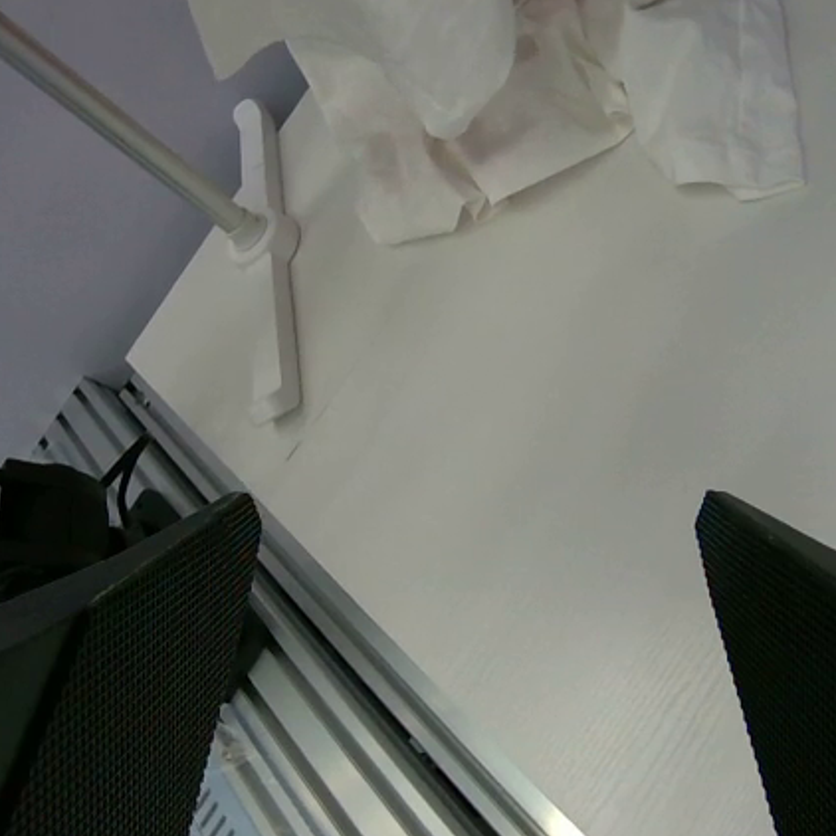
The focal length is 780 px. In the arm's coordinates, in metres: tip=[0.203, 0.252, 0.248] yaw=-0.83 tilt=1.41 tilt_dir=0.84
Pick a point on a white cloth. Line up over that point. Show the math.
White cloth: pixel (656, 44)
Spot straight below the gripper: (784, 689)
Error right in the image: about 0.011 m (measured parallel to the ground, though from here the point appears left of the landing spot)
Error up in the image: about 0.342 m
Image right, in the arm's axes = (cos(yaw), sin(yaw)) = (cos(-0.83), sin(-0.83)) = (0.675, -0.738)
Image up, in the arm's axes = (-sin(yaw), cos(yaw)) = (0.738, 0.675)
Move = error right * image right + error up * image up = 0.011 * (0.675, -0.738) + 0.342 * (0.738, 0.675) = (0.260, 0.223) m
Target = tip + move = (0.203, 0.252) + (0.260, 0.223) = (0.463, 0.475) m
Length of the move = sqrt(0.260^2 + 0.223^2) = 0.343 m
Lined up before moving (within 0.02 m)? 0.343 >= 0.02, so no
